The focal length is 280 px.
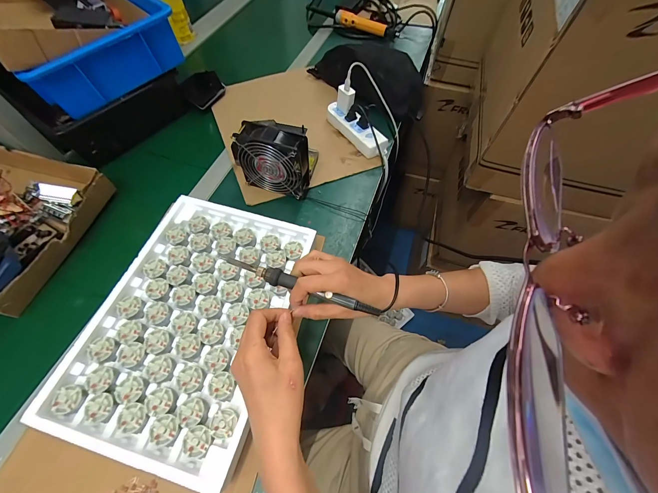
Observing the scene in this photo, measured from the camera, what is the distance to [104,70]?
499 millimetres

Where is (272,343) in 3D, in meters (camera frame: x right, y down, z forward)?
(-0.067, 0.114, 0.330)

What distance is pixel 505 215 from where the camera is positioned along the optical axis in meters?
0.60

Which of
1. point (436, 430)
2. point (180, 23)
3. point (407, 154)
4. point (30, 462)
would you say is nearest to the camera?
point (436, 430)

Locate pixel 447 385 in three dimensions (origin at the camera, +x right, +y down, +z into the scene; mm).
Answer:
(119, 140, 280)

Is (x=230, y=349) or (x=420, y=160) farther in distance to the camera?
(x=420, y=160)

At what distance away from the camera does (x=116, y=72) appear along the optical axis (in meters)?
0.51

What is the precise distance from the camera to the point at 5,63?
0.42 meters

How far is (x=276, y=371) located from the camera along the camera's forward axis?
10.72 inches

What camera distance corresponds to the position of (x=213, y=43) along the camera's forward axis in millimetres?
1362

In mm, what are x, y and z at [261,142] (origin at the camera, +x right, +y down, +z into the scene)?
(-109, -167, 447)

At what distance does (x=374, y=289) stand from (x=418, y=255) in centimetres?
69.1

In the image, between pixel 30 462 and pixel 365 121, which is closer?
pixel 30 462

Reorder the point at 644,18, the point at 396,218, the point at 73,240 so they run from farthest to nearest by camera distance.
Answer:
the point at 396,218
the point at 73,240
the point at 644,18

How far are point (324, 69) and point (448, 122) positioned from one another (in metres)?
0.41

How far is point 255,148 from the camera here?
46.1 cm

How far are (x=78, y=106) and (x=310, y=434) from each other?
0.77 metres

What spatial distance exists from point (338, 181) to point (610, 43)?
0.41 meters

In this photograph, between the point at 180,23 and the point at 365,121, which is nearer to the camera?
the point at 365,121

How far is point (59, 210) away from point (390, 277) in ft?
1.88

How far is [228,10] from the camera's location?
119.4cm

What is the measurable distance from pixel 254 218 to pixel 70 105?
0.40 metres

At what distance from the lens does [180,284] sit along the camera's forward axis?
415 mm
